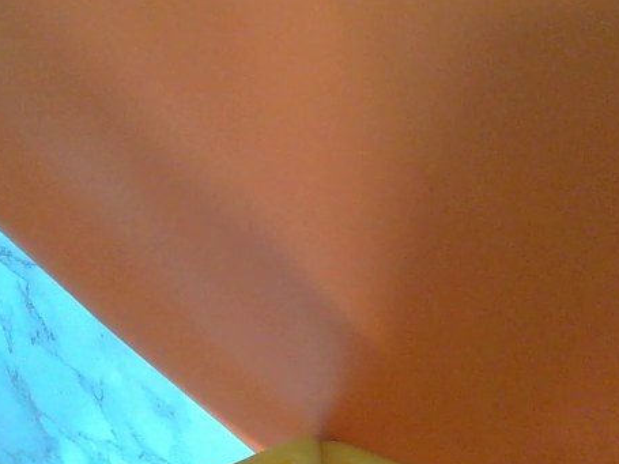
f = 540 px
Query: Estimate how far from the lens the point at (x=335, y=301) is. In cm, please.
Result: about 7 cm
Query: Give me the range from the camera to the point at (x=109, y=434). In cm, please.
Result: about 16 cm
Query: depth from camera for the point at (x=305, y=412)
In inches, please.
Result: about 4 in
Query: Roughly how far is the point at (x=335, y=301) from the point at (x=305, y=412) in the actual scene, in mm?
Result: about 27 mm
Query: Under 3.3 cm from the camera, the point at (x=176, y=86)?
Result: no
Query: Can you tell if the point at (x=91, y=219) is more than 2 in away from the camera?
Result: yes
